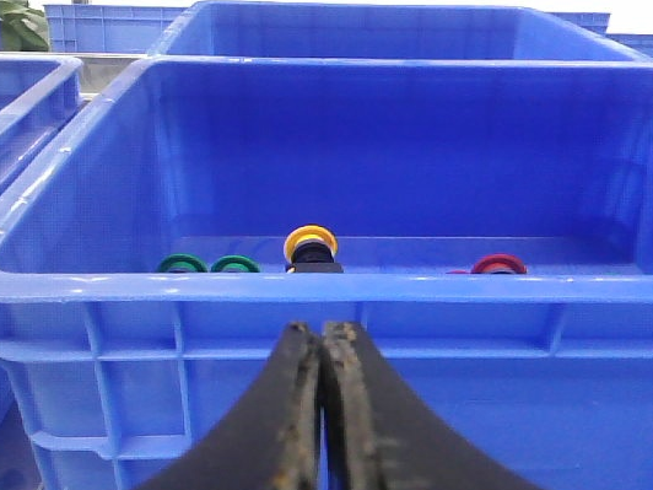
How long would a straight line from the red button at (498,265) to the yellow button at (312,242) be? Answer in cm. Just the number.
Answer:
13.0
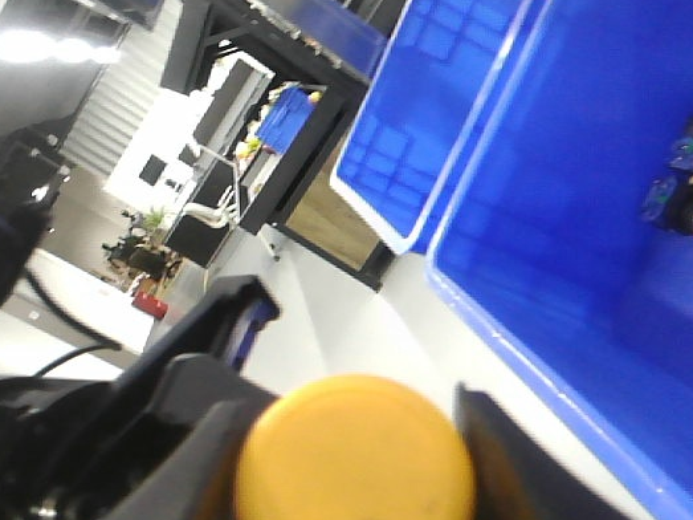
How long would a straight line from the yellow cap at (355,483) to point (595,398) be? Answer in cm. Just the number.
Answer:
22.5
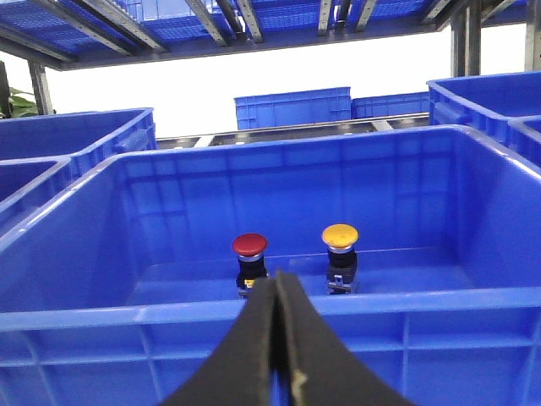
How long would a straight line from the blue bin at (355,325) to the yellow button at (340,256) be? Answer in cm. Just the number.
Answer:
23.7
